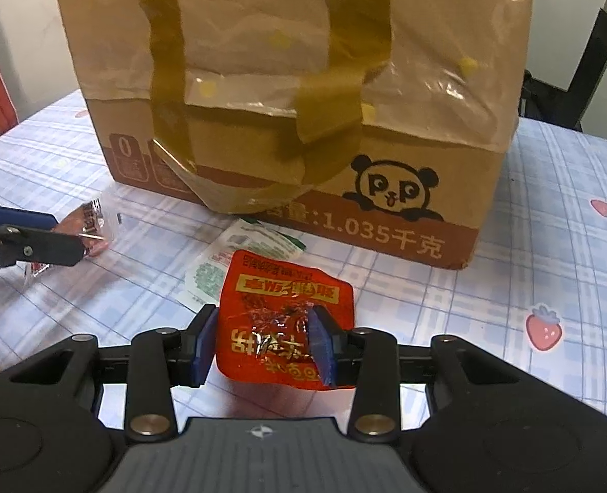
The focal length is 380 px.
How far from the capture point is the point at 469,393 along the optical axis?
0.066m

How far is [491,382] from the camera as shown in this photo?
0.075 meters

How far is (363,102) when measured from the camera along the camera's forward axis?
0.549 ft

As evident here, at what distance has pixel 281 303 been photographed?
0.146 meters

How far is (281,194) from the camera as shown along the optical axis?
21.7 cm

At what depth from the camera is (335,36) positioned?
15.2 centimetres

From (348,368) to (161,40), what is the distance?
0.649 feet

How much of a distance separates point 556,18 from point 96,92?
4.600 ft

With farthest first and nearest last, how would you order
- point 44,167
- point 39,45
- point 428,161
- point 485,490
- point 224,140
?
point 39,45 > point 44,167 > point 224,140 > point 428,161 > point 485,490

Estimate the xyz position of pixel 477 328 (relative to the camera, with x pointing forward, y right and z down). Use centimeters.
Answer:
(19.1, 9.6, 4.5)

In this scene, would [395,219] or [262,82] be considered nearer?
[262,82]

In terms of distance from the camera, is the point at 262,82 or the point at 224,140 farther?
the point at 224,140

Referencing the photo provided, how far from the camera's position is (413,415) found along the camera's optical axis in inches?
6.22

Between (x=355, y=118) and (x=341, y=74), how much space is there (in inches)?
0.77

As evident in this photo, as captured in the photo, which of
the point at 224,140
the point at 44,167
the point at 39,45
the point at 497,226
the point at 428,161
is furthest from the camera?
the point at 39,45

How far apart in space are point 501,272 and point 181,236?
0.211 metres

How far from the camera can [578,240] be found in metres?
0.231

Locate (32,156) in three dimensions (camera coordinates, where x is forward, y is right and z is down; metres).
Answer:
(0.368, -0.323, -0.105)

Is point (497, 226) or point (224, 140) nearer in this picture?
point (224, 140)

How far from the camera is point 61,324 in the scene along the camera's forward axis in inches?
7.86

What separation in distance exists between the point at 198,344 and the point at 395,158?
0.135 m

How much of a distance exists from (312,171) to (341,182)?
1.8cm

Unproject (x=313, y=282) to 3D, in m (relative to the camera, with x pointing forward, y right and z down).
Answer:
(0.161, 0.004, 0.015)
